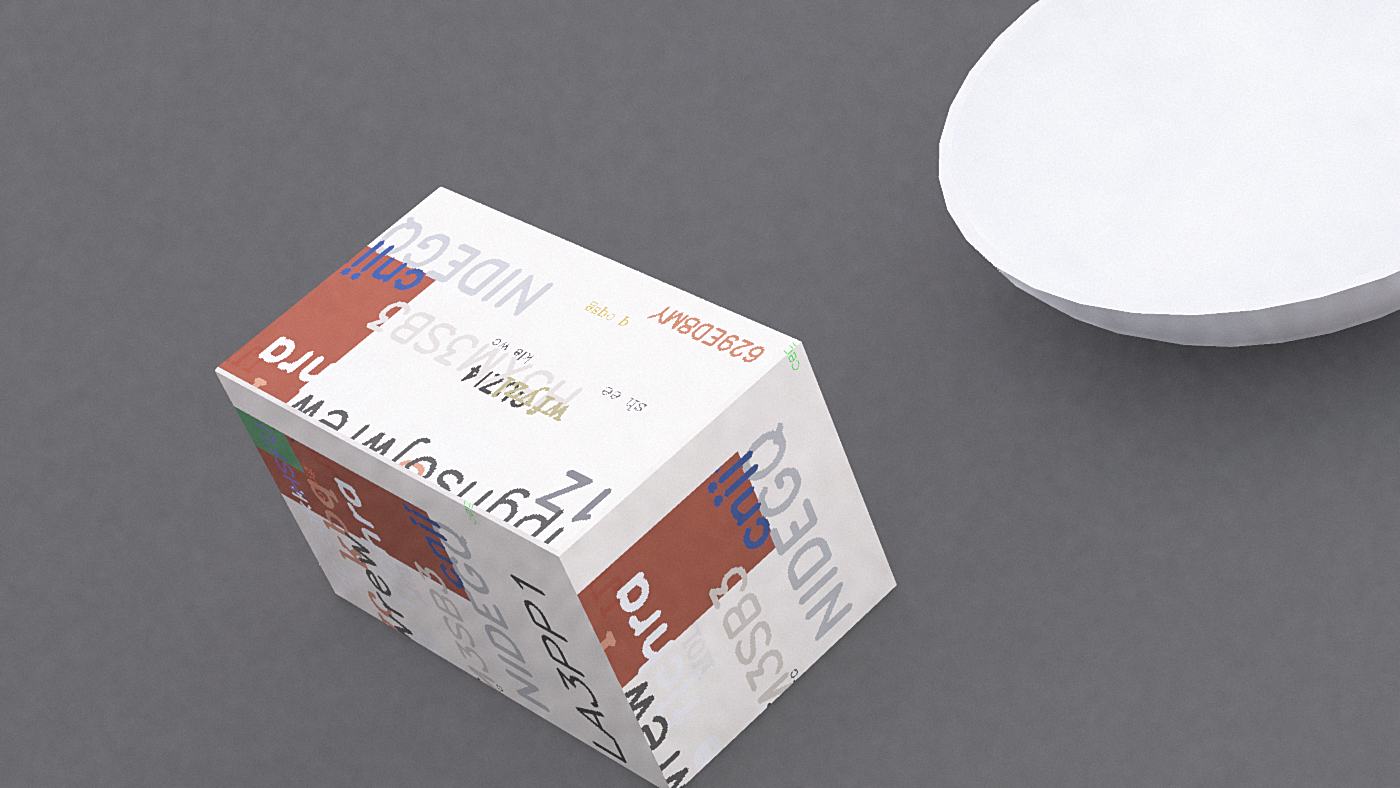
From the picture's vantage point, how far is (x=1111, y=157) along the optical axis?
78.7cm

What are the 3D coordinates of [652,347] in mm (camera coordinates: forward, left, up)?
(680, 10, 10)

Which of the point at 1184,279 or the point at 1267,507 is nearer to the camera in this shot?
the point at 1267,507

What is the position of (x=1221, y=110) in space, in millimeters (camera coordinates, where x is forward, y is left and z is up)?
(793, -127, 69)

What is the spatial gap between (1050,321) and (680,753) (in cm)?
15.0

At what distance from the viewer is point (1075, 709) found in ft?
2.18

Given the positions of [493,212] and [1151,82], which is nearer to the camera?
[493,212]

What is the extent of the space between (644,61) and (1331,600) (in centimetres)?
30.8

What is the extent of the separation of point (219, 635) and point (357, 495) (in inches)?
3.27

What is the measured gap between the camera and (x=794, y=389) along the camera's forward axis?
26.35 inches

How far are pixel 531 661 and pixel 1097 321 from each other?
143mm

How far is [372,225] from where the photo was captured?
88.4cm

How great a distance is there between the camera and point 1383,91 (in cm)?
77.9

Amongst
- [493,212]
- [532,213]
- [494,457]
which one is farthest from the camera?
[532,213]

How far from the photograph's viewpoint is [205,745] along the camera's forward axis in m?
0.74

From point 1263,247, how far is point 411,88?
28.4 cm

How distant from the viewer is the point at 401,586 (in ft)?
2.39

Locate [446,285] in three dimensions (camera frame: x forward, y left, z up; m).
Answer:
(0.721, 0.056, 0.024)

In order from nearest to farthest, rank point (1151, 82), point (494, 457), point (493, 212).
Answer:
point (494, 457) → point (493, 212) → point (1151, 82)

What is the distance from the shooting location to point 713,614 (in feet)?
2.21

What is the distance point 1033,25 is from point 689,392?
0.575 feet

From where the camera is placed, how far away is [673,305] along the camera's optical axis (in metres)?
0.69
